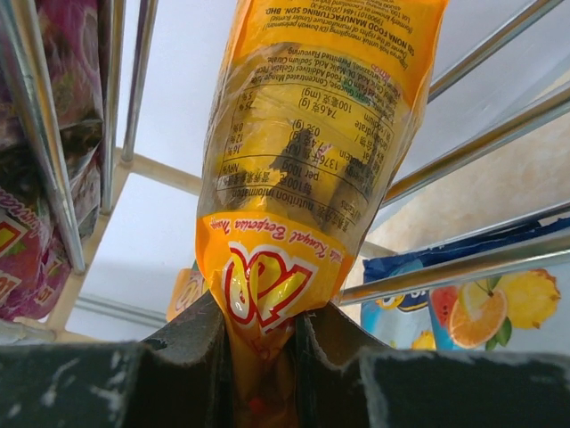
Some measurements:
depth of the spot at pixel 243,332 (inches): 3.5
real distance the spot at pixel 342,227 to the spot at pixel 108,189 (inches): 9.8
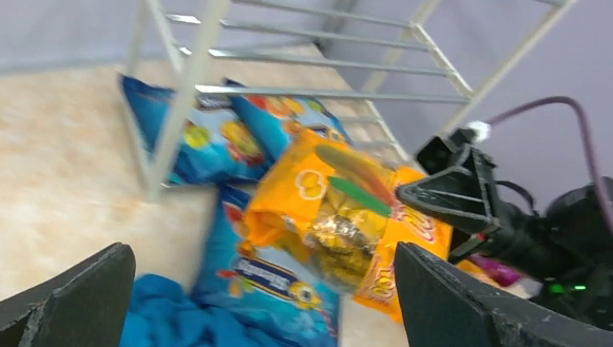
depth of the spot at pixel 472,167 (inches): 17.3
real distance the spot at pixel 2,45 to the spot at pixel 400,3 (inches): 27.1
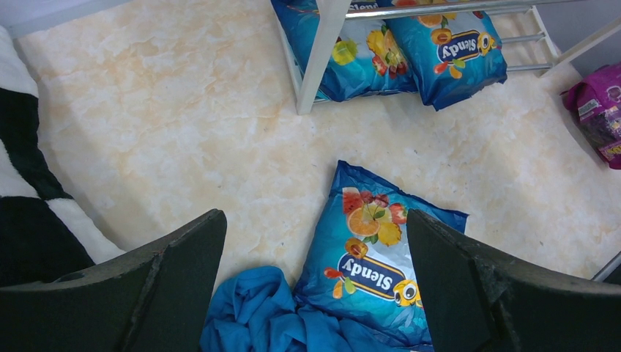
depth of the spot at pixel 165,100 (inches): 16.8
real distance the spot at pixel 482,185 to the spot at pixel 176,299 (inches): 19.1
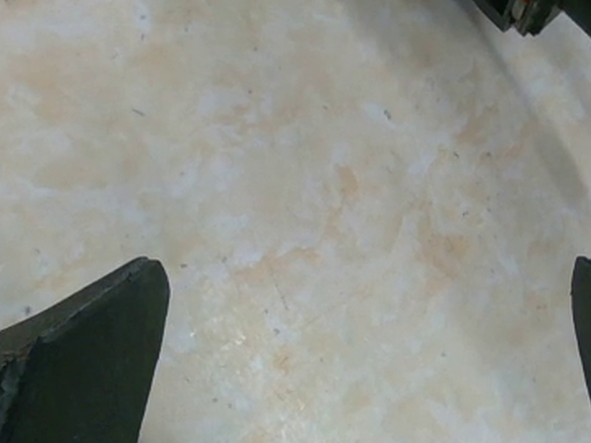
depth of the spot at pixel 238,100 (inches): 16.2
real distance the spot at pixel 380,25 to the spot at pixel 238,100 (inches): 4.8
